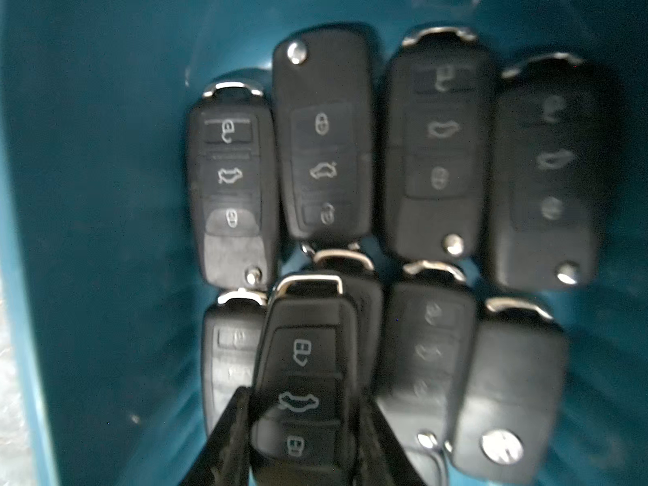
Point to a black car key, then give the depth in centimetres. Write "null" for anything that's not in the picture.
(305, 369), 8 centimetres

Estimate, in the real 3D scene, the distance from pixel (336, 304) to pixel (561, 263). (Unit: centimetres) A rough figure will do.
roughly 7 centimetres

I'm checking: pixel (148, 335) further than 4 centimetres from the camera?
yes

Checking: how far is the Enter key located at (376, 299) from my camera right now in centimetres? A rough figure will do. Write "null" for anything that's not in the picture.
null

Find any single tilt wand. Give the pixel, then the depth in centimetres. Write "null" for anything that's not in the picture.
null

